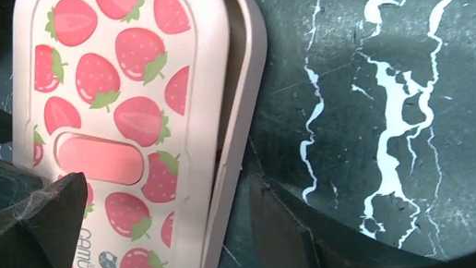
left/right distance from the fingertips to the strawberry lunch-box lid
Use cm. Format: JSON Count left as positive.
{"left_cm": 2.2}

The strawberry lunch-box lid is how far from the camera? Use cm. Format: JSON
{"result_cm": 17.7}

